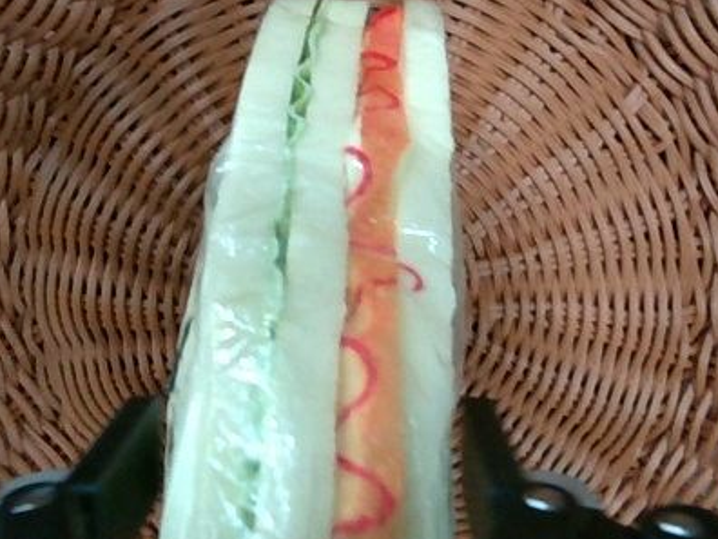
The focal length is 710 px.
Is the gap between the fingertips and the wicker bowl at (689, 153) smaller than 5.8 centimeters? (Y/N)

N

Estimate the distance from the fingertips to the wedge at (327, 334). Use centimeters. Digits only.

4.3

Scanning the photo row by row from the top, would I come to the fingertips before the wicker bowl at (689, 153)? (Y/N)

N

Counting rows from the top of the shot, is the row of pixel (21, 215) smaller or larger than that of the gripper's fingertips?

smaller

